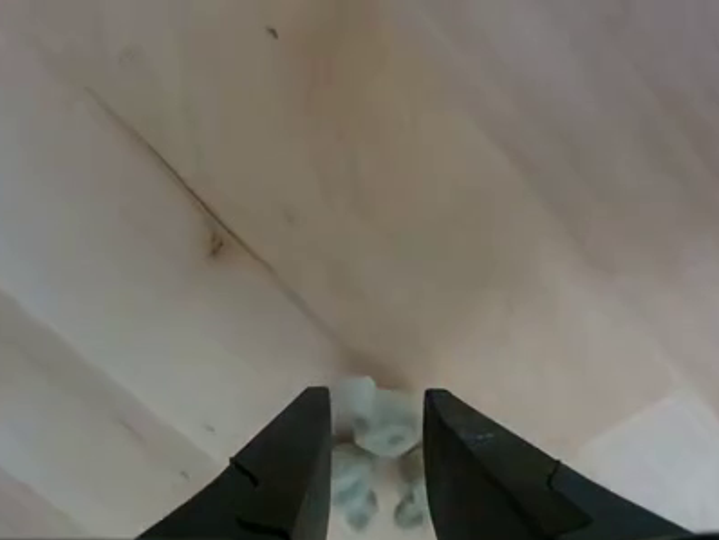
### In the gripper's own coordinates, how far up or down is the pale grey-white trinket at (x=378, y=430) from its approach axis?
0.3 inches down

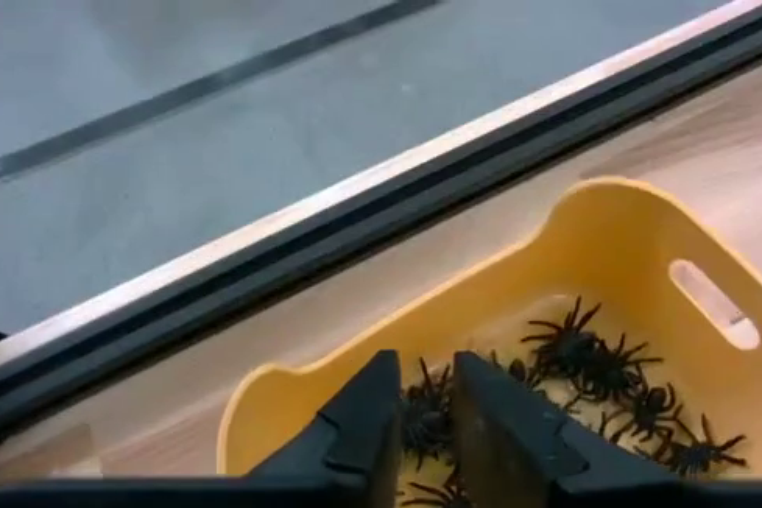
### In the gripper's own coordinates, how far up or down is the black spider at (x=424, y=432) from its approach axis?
2.1 inches down

